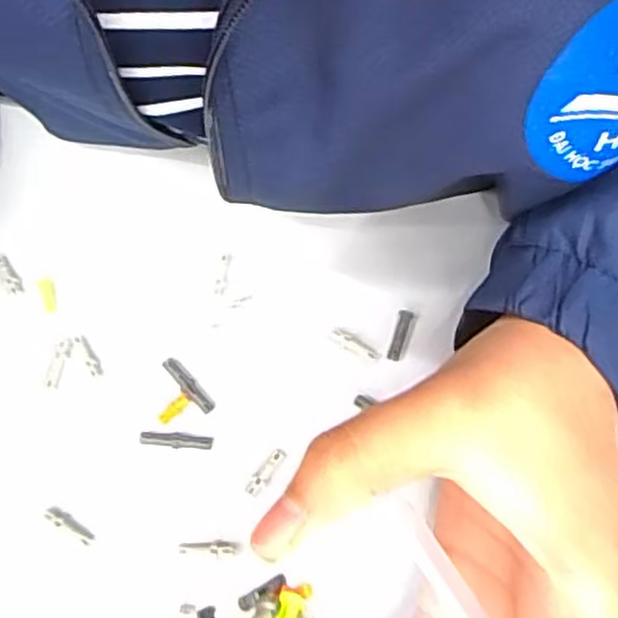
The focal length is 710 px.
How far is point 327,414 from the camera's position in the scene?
0.836 feet

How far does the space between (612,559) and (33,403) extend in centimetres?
18.8

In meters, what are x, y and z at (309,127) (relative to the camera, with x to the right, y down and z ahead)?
(0.000, -0.047, 0.186)

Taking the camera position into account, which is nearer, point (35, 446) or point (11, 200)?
point (35, 446)

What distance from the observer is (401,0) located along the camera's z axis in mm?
151

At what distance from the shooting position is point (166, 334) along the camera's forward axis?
0.852 feet

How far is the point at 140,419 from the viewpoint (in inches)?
9.74

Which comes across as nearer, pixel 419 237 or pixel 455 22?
pixel 455 22

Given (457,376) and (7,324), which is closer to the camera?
(457,376)

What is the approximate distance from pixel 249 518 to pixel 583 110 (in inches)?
6.21

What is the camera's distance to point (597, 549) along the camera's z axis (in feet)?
0.545

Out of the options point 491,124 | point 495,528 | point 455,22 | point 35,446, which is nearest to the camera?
point 455,22

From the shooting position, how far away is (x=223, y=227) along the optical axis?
277 mm

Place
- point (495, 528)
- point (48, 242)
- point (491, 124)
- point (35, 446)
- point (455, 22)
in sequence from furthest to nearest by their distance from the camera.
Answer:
point (48, 242), point (35, 446), point (495, 528), point (491, 124), point (455, 22)

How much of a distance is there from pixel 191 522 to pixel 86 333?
78mm

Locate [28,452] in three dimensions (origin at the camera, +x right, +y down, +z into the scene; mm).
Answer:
(-98, 50, 244)

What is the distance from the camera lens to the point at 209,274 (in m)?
0.270

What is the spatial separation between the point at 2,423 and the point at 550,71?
0.675 feet

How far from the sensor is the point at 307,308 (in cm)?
27.0

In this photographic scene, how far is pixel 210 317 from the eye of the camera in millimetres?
264

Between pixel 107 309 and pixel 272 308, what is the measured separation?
0.061 meters

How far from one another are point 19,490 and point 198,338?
3.18 inches

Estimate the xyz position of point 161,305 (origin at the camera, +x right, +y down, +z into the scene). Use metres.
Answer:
(-0.055, -0.001, 0.264)
